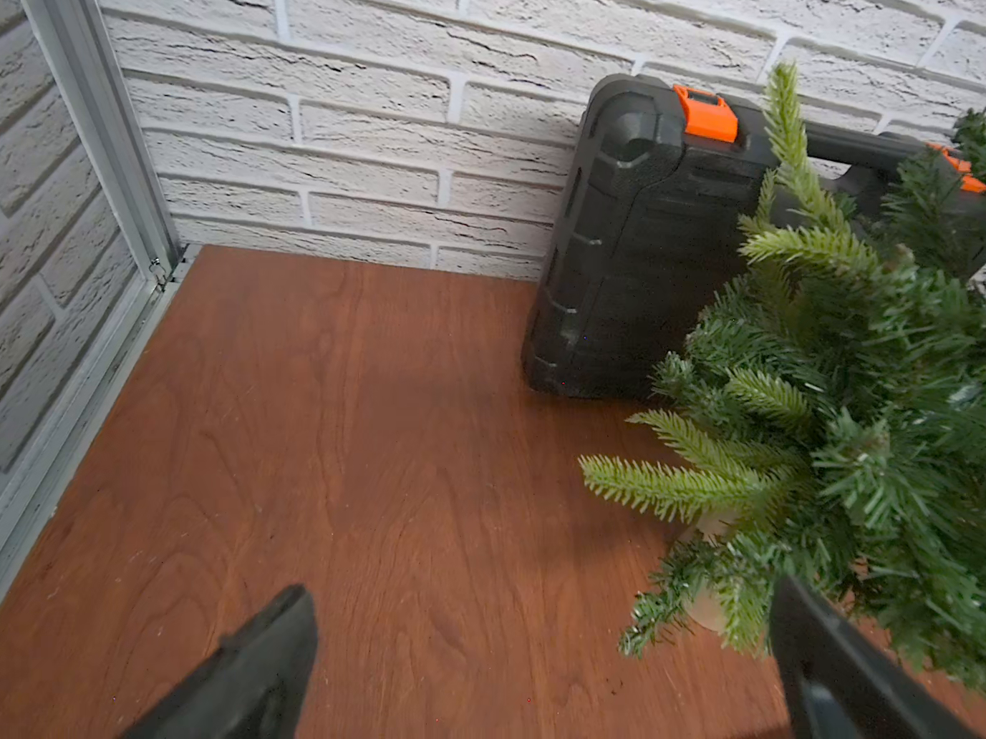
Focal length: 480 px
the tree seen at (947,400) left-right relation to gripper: Right.
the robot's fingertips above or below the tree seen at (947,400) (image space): Below.
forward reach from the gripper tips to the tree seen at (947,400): 114 mm.
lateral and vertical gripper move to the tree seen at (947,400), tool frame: Right: 179 mm / down: 37 mm.
